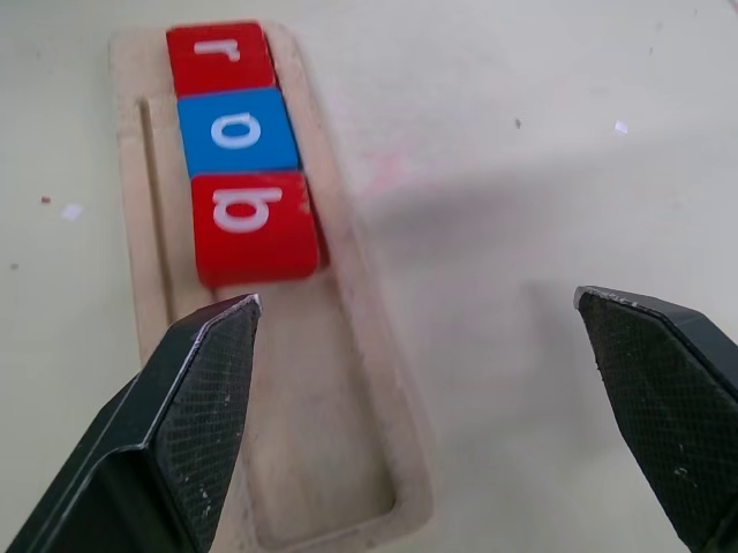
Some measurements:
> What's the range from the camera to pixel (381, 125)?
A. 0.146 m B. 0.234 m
A.
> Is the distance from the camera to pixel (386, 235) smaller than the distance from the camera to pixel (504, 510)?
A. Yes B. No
B.
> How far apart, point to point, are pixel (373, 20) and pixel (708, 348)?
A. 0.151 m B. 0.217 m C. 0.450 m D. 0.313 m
A.
